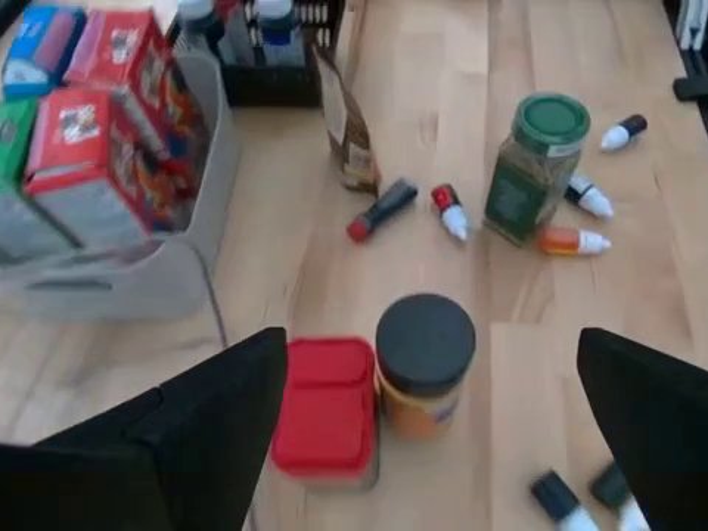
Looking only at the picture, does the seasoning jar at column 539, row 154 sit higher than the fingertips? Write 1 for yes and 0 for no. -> 1
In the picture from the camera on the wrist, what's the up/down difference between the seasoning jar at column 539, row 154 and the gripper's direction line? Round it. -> 1 inch up
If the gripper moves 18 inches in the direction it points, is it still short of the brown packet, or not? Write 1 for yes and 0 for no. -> 0
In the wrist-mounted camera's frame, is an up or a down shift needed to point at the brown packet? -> up
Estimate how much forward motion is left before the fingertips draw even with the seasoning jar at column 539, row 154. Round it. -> ~8 inches
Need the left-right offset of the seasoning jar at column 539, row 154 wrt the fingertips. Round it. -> 3 inches to the right
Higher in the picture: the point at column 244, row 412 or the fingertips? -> the fingertips
